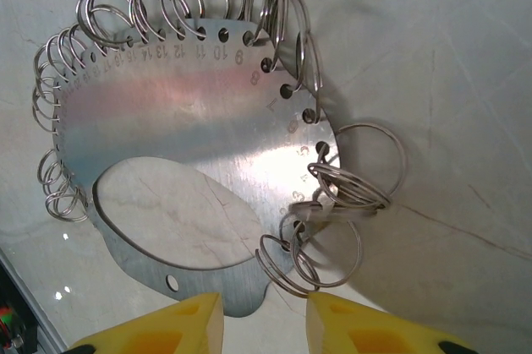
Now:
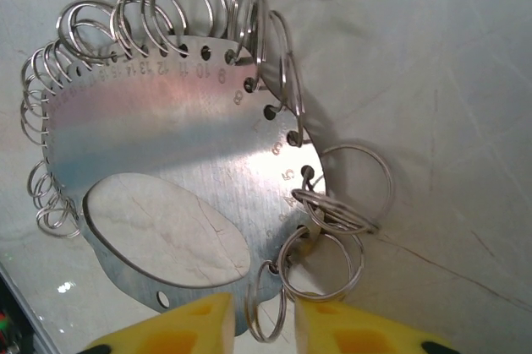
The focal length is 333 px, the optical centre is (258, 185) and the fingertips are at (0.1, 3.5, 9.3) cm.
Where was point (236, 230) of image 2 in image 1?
[248, 209]
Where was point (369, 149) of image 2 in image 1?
[381, 126]
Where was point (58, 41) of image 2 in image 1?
[74, 27]
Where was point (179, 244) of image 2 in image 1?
[186, 221]
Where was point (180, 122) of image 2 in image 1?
[195, 103]
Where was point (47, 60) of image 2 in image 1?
[62, 47]
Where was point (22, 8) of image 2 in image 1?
out of view
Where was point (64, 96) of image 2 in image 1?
[77, 82]
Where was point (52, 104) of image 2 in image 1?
[65, 91]
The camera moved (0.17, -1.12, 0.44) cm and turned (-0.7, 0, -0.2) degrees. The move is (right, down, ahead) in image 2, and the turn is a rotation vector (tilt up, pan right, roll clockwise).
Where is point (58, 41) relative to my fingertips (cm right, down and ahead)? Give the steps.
Same point in image 1: (74, 27)
Lens distortion: small
Corrected for the turn = (74, 27) rotated by (0.7, 0, 0.2) degrees = (73, 21)
Disparity in y = 21 − 41 = -20 px
Pixels from centre = 21 − 185 = -164 px
Depth = (focal length × move down − pixels from centre × move ahead) / disparity = (333 × (-1.12) − (-164) × 0.44) / (-20) = (-372.96 − (-72.16)) / (-20) = -300.8 / (-20) = 15.0 cm
Right of the camera = (x − centre x) × depth / focal length = (58 − 258) × 15.0 / 333 = -9.0 cm
Down from the camera = (y − centre y) × depth / focal length = (41 − 185) × 15.0 / 333 = -6.5 cm
From the fingertips = (right, down, depth) − fingertips = (-9.0, -6.5, 15.0) − (0.1, 3.5, 9.3) = (-9.1, -10.0, 5.7) cm
Between the fingers? no
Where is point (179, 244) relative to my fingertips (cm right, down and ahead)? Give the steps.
Same point in image 1: (186, 221)
Lens distortion: small
Corrected for the turn = (186, 221) rotated by (0.7, 0, 0.2) degrees = (186, 217)
Disparity in y = 217 − 244 = -27 px
Pixels from centre = 217 − 185 = 32 px
Depth = (focal length × move down − pixels from centre × move ahead) / disparity = (333 × (-1.12) − 32 × 0.44) / (-27) = (-372.96 − 14.08) / (-27) = -387.04 / (-27) = 14.3 cm
Right of the camera = (x − centre x) × depth / focal length = (179 − 258) × 14.3 / 333 = -3.4 cm
Down from the camera = (y − centre y) × depth / focal length = (244 − 185) × 14.3 / 333 = 2.5 cm
From the fingertips = (right, down, depth) − fingertips = (-3.4, 2.5, 14.3) − (0.1, 3.5, 9.3) = (-3.5, -1.0, 5.0) cm
Between the fingers? no
